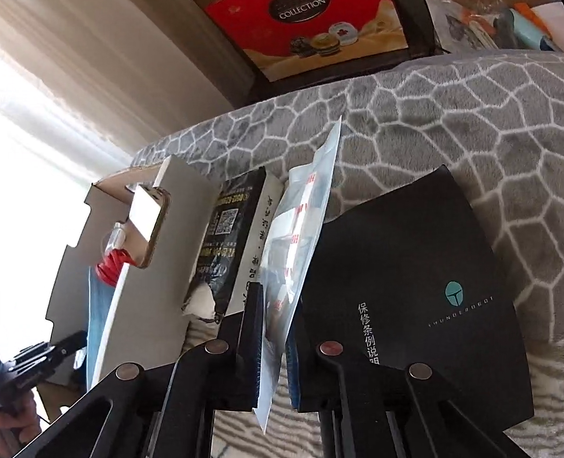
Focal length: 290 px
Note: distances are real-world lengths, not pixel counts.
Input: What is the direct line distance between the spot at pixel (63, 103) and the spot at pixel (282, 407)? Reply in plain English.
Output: I get 17.5 inches.
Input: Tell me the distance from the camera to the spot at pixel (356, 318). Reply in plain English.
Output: Approximately 5.2 inches.
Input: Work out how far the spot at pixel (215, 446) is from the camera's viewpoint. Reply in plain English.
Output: Somewhere near 5.7 inches.
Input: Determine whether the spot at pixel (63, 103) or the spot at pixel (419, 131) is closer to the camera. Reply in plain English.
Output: The spot at pixel (419, 131) is the nearer one.
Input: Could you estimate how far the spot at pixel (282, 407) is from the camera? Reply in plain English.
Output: Around 5.5 inches.
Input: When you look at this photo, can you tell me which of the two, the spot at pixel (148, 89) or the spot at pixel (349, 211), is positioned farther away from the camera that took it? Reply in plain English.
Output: The spot at pixel (148, 89) is further.
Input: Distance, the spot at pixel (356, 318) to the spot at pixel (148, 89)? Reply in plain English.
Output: Straight line: 18.8 inches.
